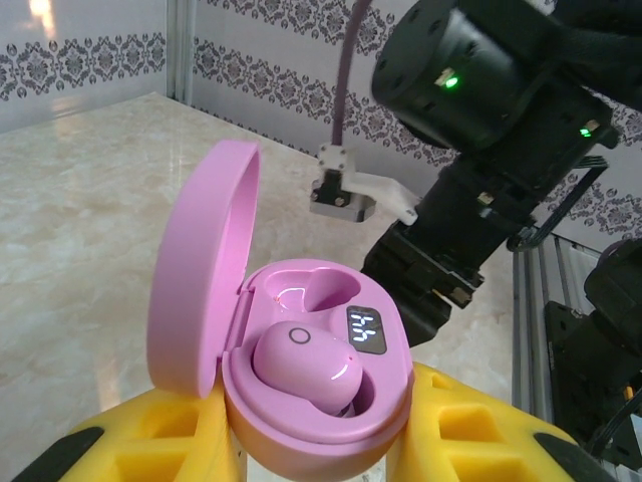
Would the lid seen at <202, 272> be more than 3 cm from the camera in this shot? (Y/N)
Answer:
Y.
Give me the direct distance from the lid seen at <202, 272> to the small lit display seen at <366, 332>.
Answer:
4 cm.
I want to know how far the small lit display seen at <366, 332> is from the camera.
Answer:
9 cm.
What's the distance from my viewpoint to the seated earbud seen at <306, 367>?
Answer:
7 cm.
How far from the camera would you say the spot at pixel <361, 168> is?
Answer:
75 cm.
